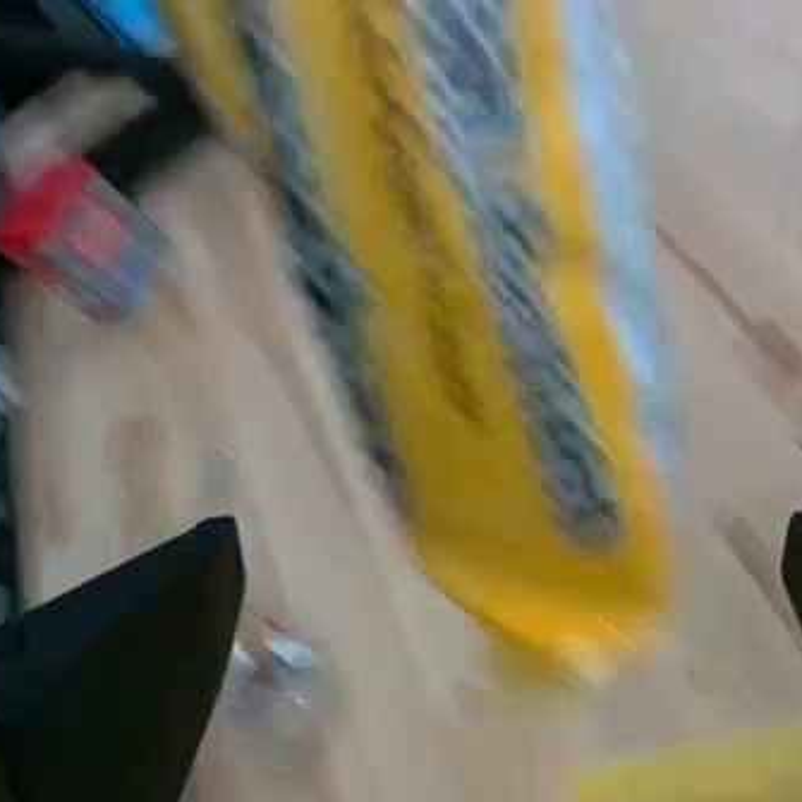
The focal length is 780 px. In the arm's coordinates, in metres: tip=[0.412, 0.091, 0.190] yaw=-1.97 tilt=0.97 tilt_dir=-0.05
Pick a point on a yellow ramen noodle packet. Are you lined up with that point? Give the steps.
Yellow ramen noodle packet: pixel (429, 118)
Where the gripper would land if it went straight down: (536, 559)
Error right in the picture ≈ 0.013 m, ignoring height (the point only appears left of the landing spot because of the viewpoint)
Error up in the picture ≈ 0.024 m
Picture right, in the arm's axes = (cos(yaw), sin(yaw)) = (cos(-1.97), sin(-1.97)) = (-0.389, -0.921)
Picture up, in the arm's axes = (-sin(yaw), cos(yaw)) = (0.921, -0.389)
Move = error right * picture right + error up * picture up = 0.013 * (-0.389, -0.921) + 0.024 * (0.921, -0.389) = (0.017, -0.021) m
Target = tip + move = (0.412, 0.091) + (0.017, -0.021) = (0.429, 0.070) m
Distance to move = sqrt(0.017^2 + (-0.021)^2) = 0.027 m
Lined up (within 0.02 m)? 0.027 >= 0.02, so no
